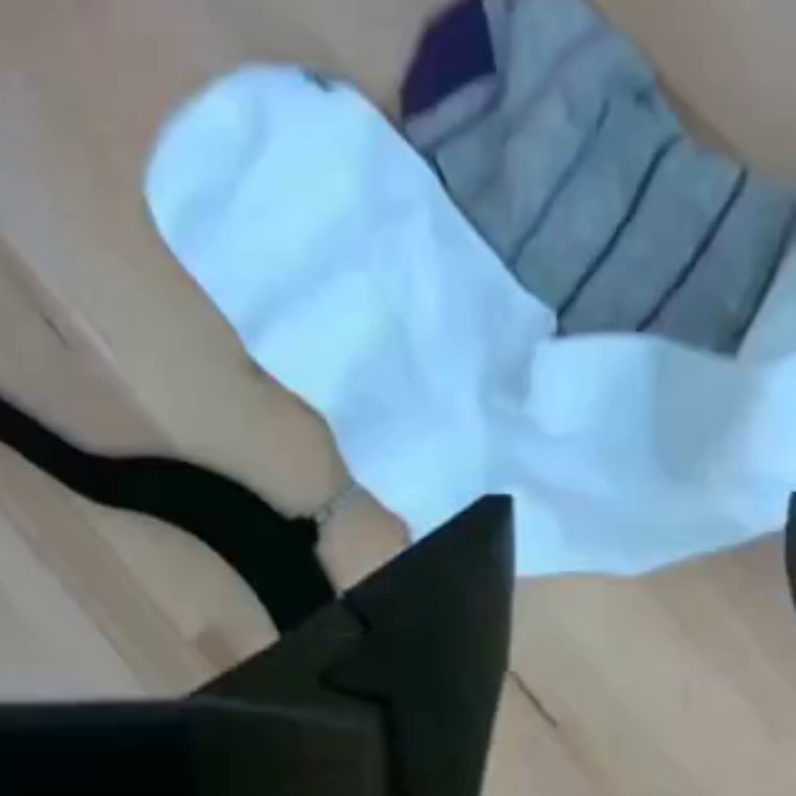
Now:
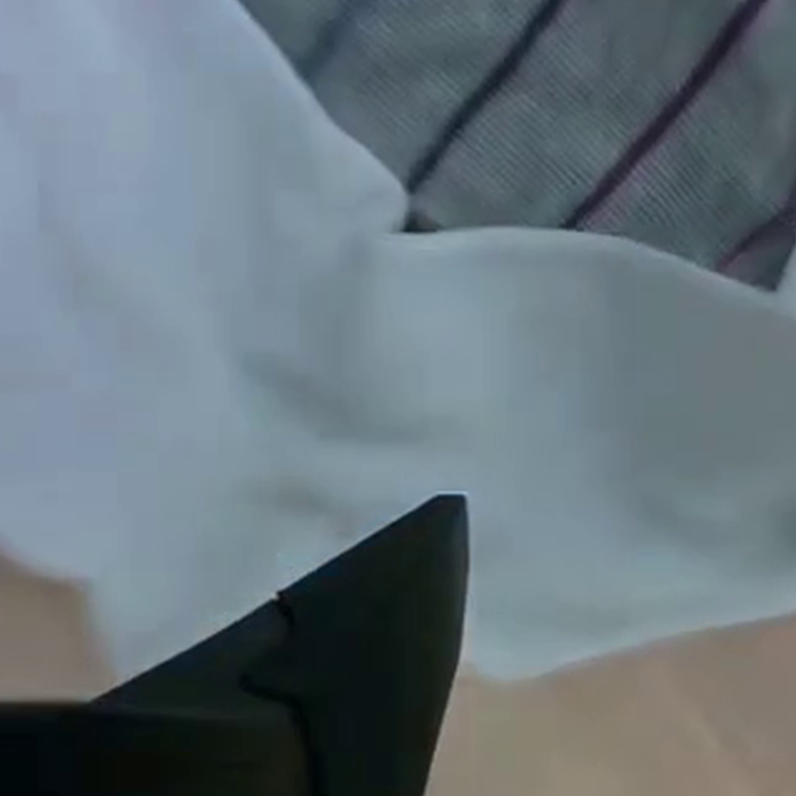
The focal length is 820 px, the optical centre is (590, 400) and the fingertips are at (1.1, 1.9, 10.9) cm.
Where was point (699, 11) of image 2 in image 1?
[693, 223]
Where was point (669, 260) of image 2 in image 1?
[687, 346]
